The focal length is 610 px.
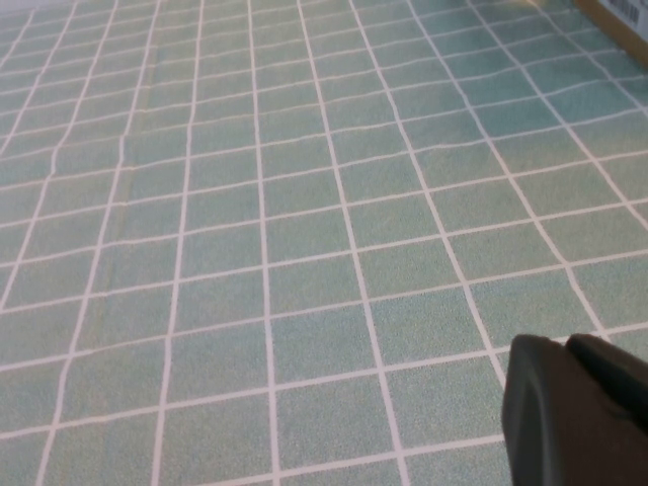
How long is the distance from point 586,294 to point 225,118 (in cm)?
28.4

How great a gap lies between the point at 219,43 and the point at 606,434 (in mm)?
541

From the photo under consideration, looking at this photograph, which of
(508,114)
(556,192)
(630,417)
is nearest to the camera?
(630,417)

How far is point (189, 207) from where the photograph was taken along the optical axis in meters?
0.376

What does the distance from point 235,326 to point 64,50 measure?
1.453 feet

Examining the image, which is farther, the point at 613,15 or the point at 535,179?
the point at 613,15

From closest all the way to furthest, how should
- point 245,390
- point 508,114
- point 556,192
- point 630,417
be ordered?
1. point 630,417
2. point 245,390
3. point 556,192
4. point 508,114

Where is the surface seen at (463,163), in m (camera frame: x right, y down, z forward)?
(0.085, -0.052, 0.364)

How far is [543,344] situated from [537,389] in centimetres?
1.1

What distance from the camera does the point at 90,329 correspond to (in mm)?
310

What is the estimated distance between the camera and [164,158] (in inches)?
16.66

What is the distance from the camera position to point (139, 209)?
38.3cm

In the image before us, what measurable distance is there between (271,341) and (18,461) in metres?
0.117

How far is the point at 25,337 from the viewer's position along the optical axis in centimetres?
31.3

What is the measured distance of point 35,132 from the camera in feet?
1.585

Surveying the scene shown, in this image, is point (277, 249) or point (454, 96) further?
point (454, 96)

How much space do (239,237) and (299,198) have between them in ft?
0.147

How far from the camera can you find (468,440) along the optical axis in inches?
9.18

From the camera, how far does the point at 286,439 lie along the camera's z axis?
0.807ft

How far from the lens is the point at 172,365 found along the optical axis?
0.284 metres

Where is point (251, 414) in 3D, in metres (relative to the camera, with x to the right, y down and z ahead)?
(-0.029, 0.069, 0.257)

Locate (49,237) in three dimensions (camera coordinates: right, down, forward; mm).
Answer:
(-165, -8, 375)
